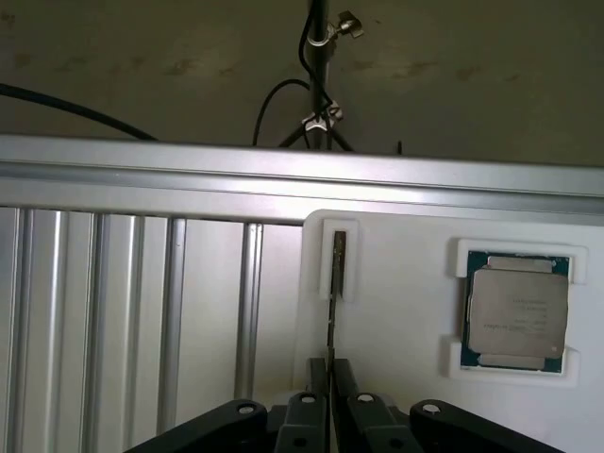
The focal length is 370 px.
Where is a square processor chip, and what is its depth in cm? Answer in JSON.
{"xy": [516, 294], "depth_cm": 16.5}
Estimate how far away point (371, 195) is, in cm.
19.0
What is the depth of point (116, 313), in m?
0.194
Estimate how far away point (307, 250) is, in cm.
18.5
